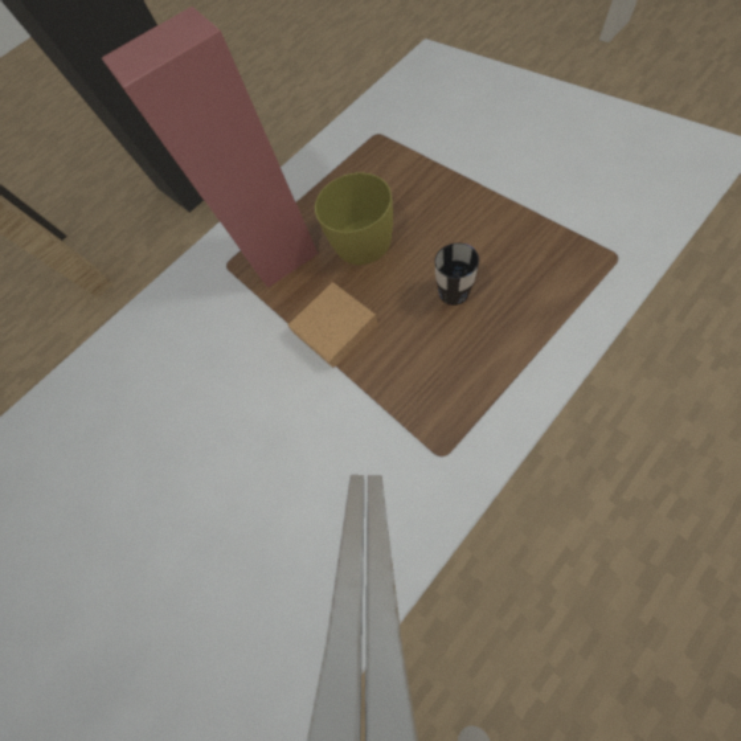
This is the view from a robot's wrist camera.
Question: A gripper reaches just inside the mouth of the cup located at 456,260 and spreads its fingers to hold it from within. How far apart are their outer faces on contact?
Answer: 4.5 cm

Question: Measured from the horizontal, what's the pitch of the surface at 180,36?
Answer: 0 degrees

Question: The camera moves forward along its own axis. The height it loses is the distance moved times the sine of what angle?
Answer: 66 degrees

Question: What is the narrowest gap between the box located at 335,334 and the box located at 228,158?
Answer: 7.1 cm

